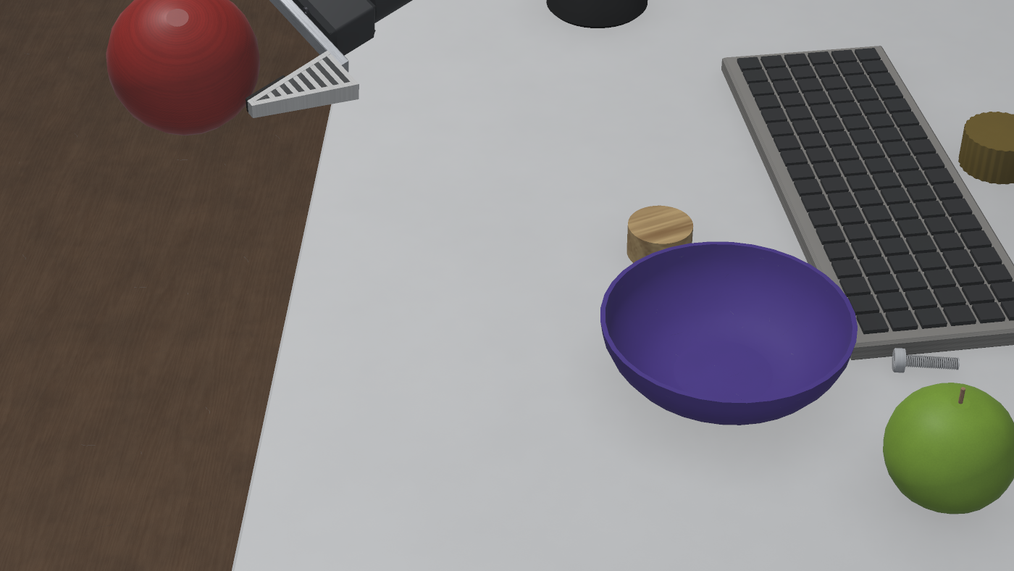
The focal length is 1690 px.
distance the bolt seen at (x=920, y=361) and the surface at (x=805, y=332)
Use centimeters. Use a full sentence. The segment joining the bolt seen at (x=920, y=361) and the surface at (x=805, y=332) has a length of 7.3cm.
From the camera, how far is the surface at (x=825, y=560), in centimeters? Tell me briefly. The surface at (x=825, y=560) sits 93.1cm from the camera.
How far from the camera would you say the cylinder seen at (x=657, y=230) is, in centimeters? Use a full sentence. The camera sees the cylinder seen at (x=657, y=230) at a depth of 113.6cm.
